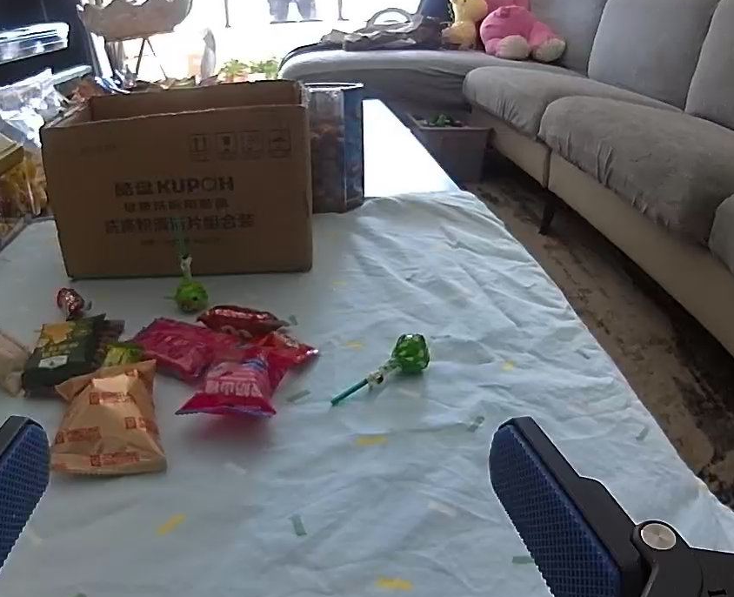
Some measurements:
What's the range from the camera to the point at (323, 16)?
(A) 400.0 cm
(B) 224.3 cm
A
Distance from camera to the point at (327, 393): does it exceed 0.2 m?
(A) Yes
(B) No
A
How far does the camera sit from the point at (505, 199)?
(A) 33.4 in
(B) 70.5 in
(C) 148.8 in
B
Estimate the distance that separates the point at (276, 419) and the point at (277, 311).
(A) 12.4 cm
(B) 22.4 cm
A
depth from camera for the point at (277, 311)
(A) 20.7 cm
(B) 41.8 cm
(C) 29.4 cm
B
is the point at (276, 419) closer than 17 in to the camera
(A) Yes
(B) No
A
